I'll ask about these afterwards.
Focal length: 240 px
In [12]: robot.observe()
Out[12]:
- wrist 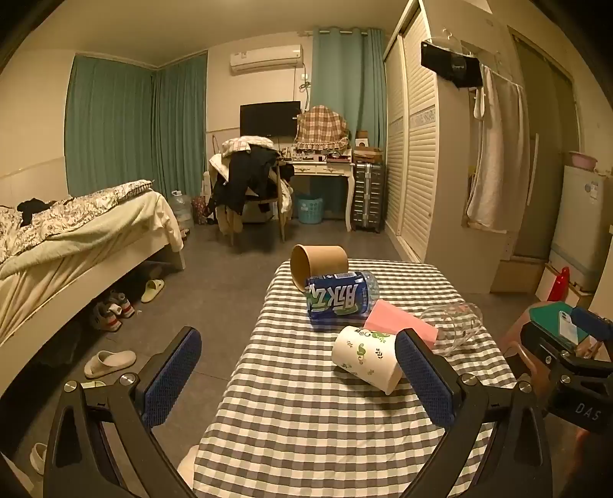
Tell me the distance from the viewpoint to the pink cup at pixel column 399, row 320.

27.1 centimetres

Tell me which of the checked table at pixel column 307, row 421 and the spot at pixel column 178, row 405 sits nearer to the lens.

The checked table at pixel column 307, row 421

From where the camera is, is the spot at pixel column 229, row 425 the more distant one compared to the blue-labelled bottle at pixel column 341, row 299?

No

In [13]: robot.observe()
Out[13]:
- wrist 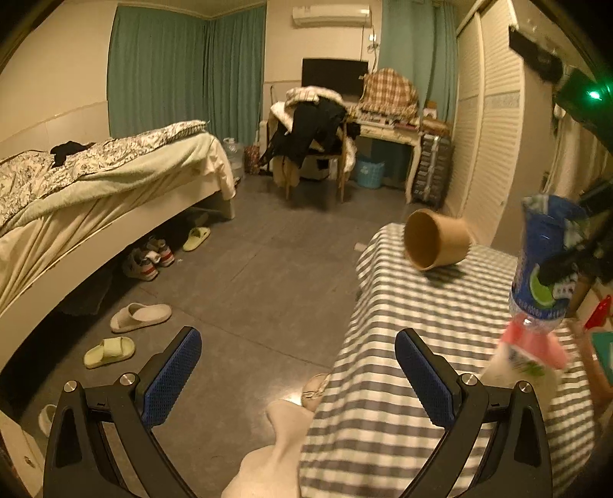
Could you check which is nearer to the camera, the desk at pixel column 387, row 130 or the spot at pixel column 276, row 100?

The desk at pixel column 387, row 130

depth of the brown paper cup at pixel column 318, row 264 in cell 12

41.1 centimetres

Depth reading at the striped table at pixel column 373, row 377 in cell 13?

18.5 centimetres

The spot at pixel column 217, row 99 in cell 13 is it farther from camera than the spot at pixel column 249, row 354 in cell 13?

Yes

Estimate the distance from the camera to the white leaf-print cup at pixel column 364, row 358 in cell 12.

22.8 centimetres

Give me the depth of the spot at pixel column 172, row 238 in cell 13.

136.2 centimetres

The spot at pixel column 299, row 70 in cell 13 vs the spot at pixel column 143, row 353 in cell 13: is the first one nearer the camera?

No

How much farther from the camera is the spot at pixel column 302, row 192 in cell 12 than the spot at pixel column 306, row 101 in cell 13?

145.0 centimetres

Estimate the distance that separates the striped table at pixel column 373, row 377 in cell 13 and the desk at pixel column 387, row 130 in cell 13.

219.2 centimetres

